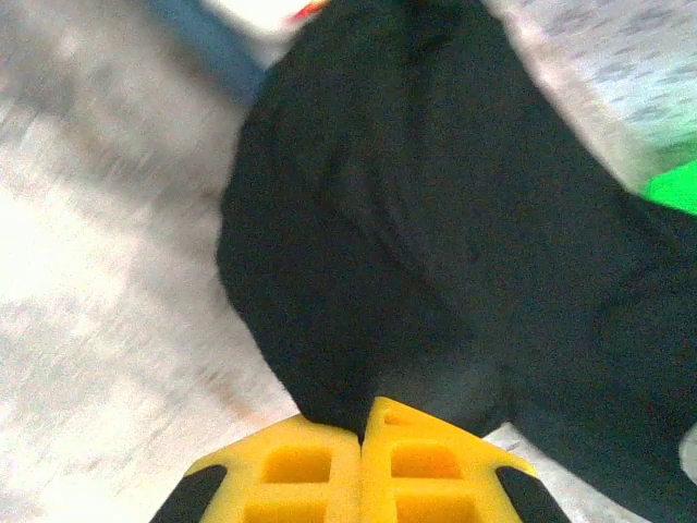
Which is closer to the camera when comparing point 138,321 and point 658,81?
point 138,321

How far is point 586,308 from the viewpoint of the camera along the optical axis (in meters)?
0.18

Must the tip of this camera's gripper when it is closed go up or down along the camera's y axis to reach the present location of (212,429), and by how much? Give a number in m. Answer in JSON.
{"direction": "down", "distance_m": 0.070}

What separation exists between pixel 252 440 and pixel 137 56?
273 mm

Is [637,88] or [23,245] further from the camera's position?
[637,88]

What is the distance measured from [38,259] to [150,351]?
7.6 centimetres

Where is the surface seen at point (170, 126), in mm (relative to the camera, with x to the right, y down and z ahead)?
(-116, -86, 270)

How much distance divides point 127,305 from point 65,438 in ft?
0.24

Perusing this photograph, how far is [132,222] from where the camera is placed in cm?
25.2

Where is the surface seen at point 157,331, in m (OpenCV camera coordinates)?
(-0.117, 0.041, 0.254)

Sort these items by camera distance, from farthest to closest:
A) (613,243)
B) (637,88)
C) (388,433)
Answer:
(637,88), (613,243), (388,433)

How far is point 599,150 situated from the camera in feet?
2.01

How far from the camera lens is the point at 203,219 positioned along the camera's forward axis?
10.86 inches

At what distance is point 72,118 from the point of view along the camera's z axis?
0.24m

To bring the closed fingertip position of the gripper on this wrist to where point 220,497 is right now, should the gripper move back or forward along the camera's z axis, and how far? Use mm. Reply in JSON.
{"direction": "back", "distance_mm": 37}

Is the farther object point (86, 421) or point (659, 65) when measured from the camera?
point (659, 65)

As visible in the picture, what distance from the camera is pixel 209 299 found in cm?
27.3

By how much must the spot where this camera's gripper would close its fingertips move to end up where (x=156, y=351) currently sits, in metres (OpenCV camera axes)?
(-0.119, 0.018, 0.159)

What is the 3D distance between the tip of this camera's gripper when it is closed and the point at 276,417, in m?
0.22

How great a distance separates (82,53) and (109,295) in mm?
141

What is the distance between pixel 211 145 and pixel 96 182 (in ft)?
0.24

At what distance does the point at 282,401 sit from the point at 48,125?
21.8 centimetres

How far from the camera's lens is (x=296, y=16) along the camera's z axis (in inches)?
9.36

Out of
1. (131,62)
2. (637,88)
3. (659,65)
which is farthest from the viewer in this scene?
(637,88)

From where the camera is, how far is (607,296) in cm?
17.6

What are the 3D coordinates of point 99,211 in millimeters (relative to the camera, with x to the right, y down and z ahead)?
(-145, -29, 242)

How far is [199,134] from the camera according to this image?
28.0cm
